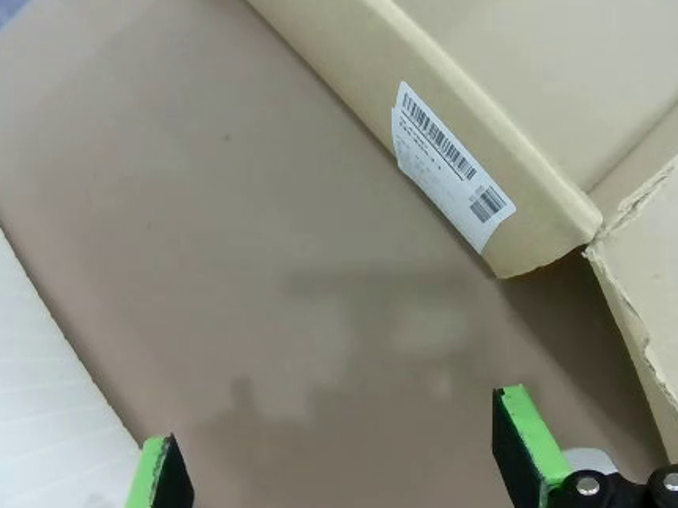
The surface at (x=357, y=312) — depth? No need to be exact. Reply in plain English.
Seen from the camera, the surface at (x=357, y=312) lies at a depth of 255 millimetres.
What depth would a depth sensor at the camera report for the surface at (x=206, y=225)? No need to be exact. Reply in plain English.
The distance from the camera to the surface at (x=206, y=225) is 265 millimetres.
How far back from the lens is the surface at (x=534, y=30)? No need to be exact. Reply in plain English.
The distance between the lens and the surface at (x=534, y=30) is 257 millimetres.
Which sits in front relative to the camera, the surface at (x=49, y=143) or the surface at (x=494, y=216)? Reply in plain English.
For the surface at (x=49, y=143) versus the surface at (x=494, y=216), closer to the camera is the surface at (x=494, y=216).
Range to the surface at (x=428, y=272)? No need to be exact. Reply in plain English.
Measured from the camera, the surface at (x=428, y=272) is 254 millimetres away.
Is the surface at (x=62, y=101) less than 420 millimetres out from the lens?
yes
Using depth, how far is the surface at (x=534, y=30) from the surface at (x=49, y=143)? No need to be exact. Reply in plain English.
Taking depth into account, the surface at (x=534, y=30) and the surface at (x=49, y=143) are 259 millimetres apart.
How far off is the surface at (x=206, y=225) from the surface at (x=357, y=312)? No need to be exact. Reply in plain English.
The straight-line distance between the surface at (x=357, y=312) and the surface at (x=206, y=225) is 82 millimetres.
